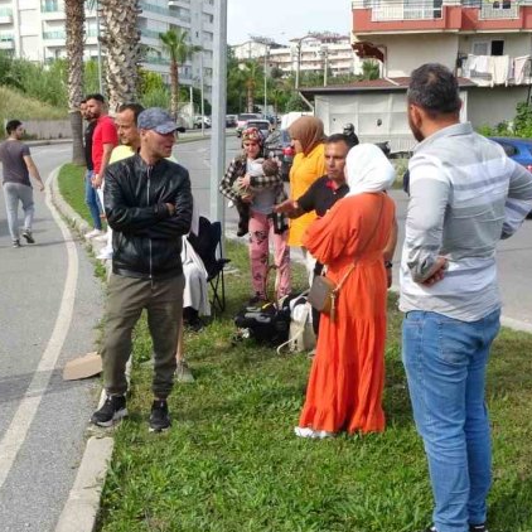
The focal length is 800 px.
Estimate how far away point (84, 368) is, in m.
6.164
